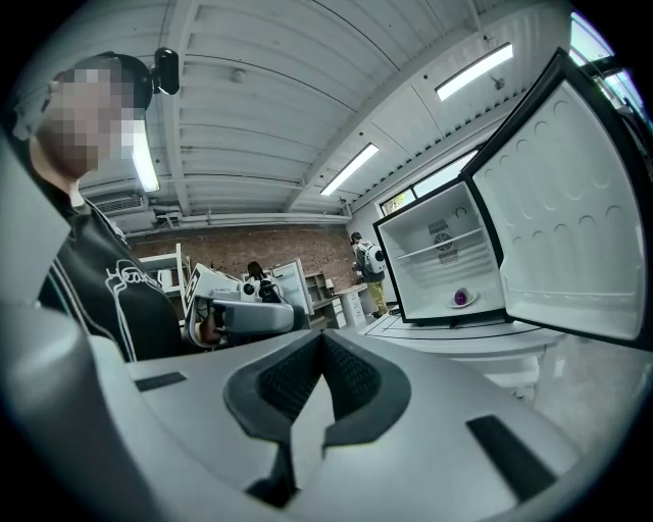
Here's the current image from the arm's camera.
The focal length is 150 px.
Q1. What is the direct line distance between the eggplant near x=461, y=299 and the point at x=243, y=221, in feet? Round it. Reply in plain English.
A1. Straight line: 10 ft.

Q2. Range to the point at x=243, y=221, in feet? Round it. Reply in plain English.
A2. Estimated at 9 ft.

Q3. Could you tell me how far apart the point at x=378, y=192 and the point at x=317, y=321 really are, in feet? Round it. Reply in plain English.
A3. That's roughly 11 ft.

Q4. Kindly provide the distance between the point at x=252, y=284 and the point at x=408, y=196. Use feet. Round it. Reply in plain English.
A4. ~13 ft

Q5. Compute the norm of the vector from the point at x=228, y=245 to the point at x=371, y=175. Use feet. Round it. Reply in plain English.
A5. My estimate is 11 ft.

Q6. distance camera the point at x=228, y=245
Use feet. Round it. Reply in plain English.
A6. Maybe 9 ft.

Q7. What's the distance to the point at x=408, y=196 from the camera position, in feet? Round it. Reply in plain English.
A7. 11 ft from the camera.

